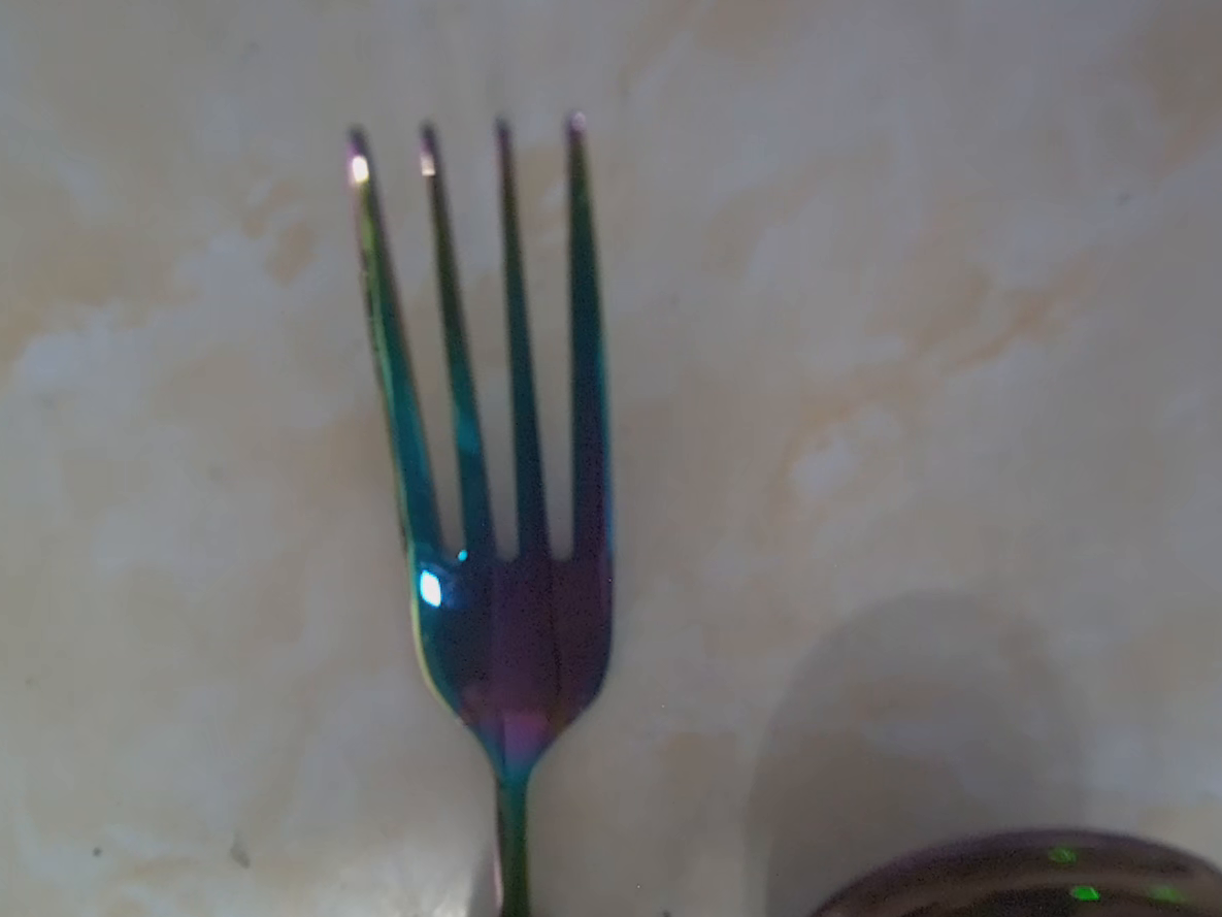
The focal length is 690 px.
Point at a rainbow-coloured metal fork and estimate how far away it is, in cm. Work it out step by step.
Pixel: (512, 618)
Opposite edges: (412, 588), (612, 570)
Span in the image = √((612 - 412)² + (588 - 570)²) = 201 px
Real span ≈ 2.4 cm
Depth = focal length × real span / span in the image = 690 × 2.4 / 201 = 8.2 cm
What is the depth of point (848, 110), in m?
0.07
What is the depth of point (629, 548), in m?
0.08
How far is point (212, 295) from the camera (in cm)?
8.0
